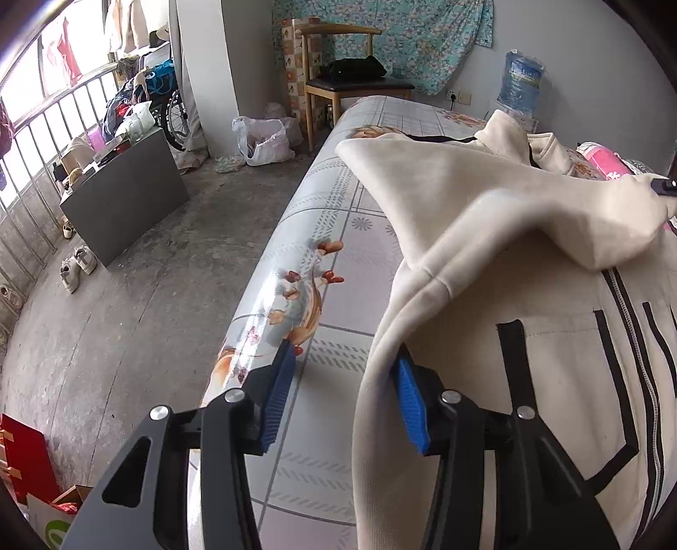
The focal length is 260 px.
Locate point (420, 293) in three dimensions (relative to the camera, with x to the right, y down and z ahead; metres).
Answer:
(0.036, 0.004, 0.110)

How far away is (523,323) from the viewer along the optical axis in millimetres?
128

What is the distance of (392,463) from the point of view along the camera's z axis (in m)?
0.091

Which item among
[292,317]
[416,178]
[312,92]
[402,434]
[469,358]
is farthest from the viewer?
[312,92]

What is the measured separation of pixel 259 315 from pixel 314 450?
3.29 inches

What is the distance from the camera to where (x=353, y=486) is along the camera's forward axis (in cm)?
8.7

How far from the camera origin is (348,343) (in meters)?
0.133

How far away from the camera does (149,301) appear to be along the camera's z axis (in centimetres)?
73.8

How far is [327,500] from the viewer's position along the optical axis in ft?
0.282

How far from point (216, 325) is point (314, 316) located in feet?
2.122

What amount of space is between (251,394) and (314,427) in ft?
0.142

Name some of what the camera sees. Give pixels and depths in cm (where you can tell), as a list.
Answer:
- water dispenser (522,80)
- flower-print bed (338,262): 16.5 cm
- cream zip-up jacket (507,236): 11.6 cm
- wooden chair (360,80): 88.3 cm
- grey cabinet (123,198): 78.0 cm
- plastic bag (262,140): 114.6 cm

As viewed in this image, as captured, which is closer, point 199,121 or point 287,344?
point 287,344

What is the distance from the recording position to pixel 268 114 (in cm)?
126.1

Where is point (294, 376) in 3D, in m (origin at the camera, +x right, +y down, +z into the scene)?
(-0.021, 0.045, 0.123)

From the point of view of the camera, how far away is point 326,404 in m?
0.114

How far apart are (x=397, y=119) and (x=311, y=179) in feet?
0.724

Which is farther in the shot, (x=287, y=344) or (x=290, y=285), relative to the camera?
(x=290, y=285)
